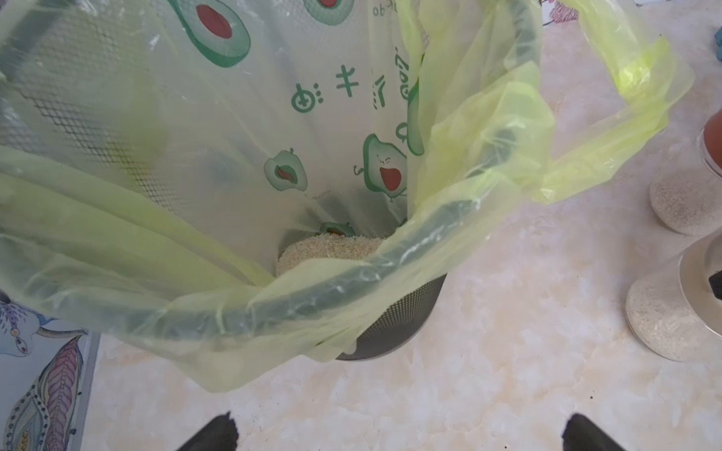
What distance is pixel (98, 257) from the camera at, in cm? 15.8
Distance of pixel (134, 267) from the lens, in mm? 168
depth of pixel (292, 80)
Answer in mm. 263
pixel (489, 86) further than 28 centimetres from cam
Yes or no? no
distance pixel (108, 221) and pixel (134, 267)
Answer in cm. 2.4
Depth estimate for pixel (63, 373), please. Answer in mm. 427
